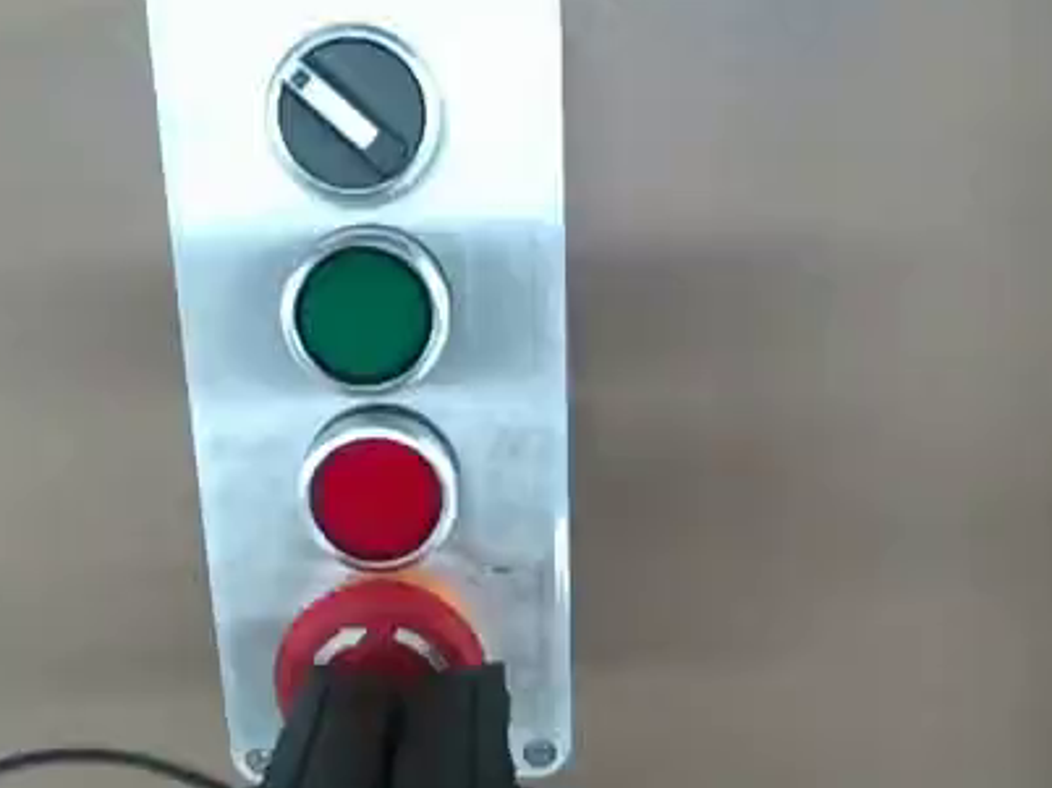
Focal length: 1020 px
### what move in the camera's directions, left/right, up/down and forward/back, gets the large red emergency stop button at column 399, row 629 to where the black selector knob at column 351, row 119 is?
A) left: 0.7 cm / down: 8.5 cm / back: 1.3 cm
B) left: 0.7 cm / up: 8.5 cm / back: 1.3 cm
B

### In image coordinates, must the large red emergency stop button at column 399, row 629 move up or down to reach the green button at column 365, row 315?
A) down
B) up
B

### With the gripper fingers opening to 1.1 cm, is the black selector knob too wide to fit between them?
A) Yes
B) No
A

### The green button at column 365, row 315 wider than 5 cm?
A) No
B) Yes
A

